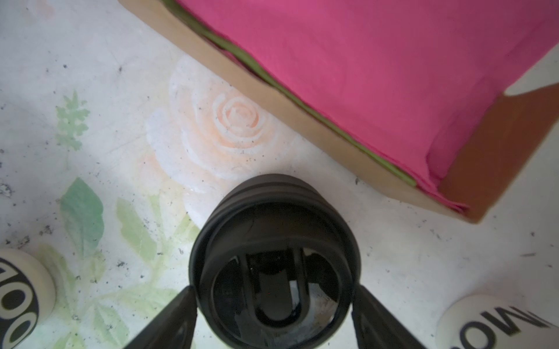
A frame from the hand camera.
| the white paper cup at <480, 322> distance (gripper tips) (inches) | 5.3 |
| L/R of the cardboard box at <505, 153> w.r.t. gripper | right |
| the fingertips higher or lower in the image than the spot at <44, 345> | higher |
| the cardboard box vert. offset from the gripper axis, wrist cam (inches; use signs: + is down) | -2.5 |
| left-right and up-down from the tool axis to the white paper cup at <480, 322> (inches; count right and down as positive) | (5.1, 1.6) |
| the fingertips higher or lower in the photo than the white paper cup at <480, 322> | higher |
